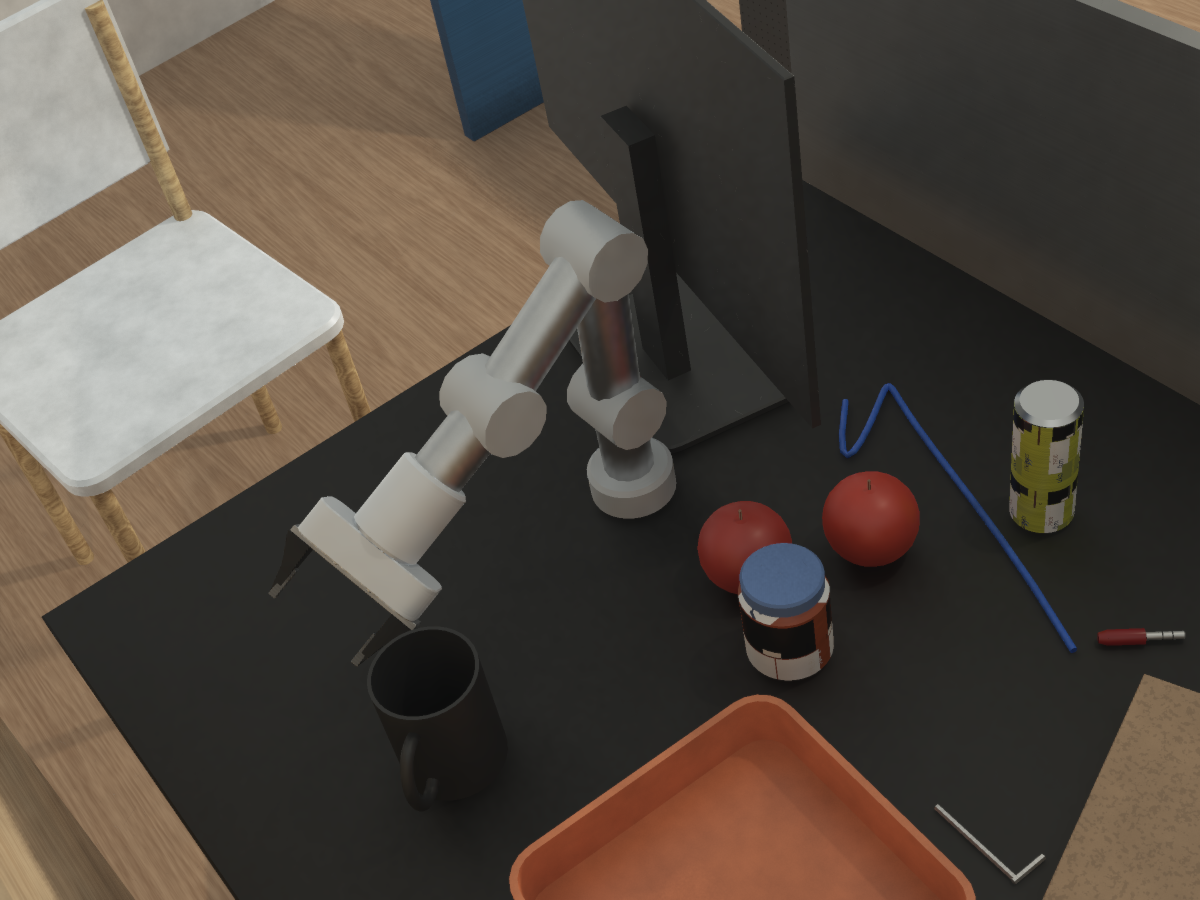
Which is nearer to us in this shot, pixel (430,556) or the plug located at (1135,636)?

Looks like the plug located at (1135,636).

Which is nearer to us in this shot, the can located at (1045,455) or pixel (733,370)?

Looks like the can located at (1045,455).

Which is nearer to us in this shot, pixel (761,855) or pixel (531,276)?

Looks like pixel (761,855).

